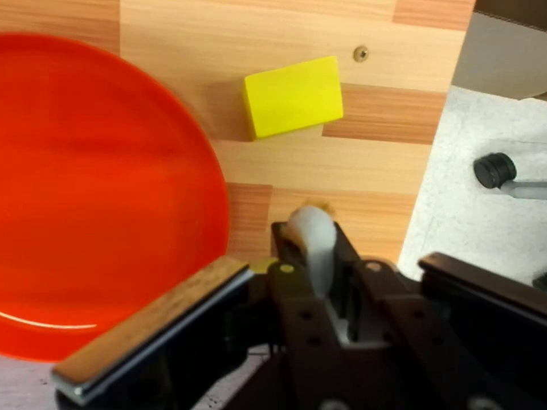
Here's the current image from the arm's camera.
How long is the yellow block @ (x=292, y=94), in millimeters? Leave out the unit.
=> 41
